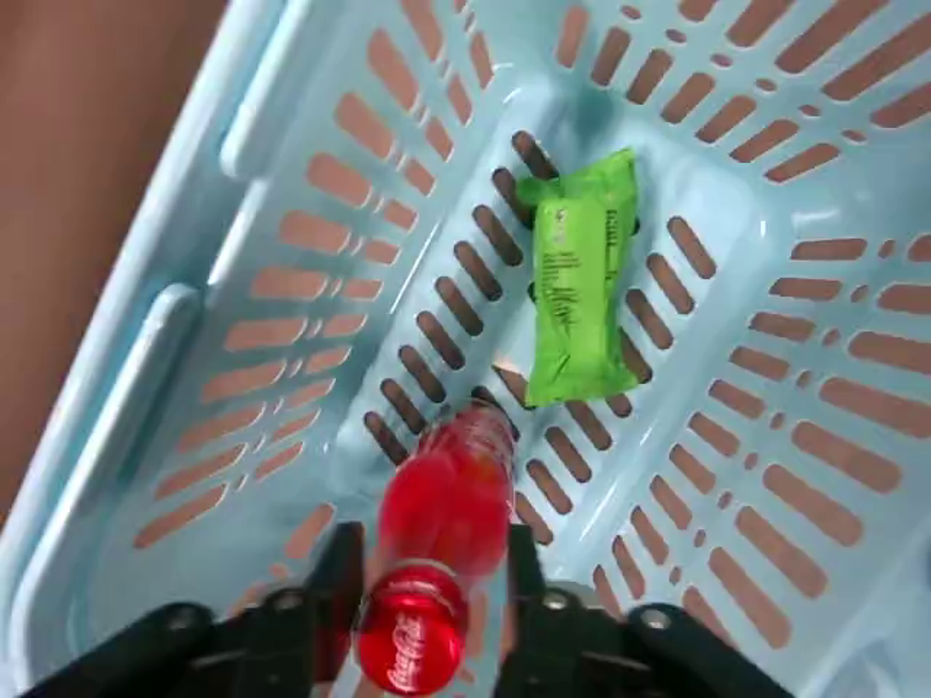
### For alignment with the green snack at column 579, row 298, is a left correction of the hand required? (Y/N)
N

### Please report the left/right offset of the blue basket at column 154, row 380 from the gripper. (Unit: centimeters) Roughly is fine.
For the blue basket at column 154, row 380: 8 cm to the left.

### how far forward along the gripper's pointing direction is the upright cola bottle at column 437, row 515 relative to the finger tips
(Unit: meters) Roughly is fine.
0.01 m or so.

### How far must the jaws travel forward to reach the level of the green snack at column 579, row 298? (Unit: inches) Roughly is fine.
Estimated 5 in.

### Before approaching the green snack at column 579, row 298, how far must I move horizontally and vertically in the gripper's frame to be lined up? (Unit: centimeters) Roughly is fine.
The in-plane displacement from the gripper axis to the green snack at column 579, row 298 amounts to 6 cm to the right and 7 cm up.

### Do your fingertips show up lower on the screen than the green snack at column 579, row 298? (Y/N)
Y.

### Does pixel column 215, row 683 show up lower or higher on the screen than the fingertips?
Pixel column 215, row 683 is lower in the image.

